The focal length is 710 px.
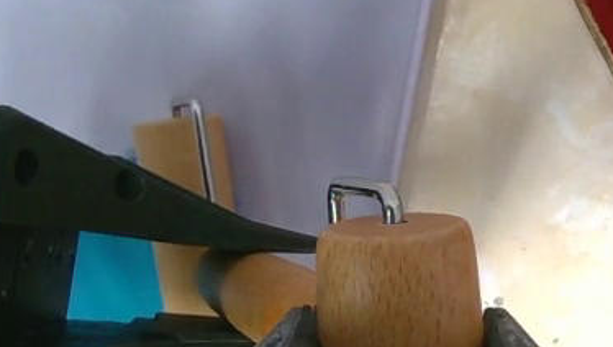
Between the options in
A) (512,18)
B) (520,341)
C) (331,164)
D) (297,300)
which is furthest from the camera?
(331,164)

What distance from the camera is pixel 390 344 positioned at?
0.12 m

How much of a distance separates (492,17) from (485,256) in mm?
85

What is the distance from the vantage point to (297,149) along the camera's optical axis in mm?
268

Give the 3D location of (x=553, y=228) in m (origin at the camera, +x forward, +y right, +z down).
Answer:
(0.243, 0.088, 0.019)

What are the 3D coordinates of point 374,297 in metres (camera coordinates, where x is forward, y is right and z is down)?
(0.117, 0.012, 0.021)

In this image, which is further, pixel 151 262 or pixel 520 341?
pixel 151 262

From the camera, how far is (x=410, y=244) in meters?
0.12

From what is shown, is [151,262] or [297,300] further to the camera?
[151,262]

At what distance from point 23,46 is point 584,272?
0.23 meters

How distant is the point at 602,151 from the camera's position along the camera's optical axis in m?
0.23

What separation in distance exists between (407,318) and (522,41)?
0.15m

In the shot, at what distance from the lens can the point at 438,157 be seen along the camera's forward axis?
252mm

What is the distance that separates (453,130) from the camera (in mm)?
248

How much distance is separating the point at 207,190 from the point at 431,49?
8.9 cm

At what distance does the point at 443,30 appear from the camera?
0.792 feet

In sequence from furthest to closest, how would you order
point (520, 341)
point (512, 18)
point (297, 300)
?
point (512, 18) > point (297, 300) > point (520, 341)

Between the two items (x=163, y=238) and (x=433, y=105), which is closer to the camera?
(x=163, y=238)

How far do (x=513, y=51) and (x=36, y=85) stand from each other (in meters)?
0.19

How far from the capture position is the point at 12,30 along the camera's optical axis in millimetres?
297

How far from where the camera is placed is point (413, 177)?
10.10 inches

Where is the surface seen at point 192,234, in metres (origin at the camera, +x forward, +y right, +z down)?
(0.192, -0.029, 0.016)

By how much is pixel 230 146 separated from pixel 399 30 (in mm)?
78
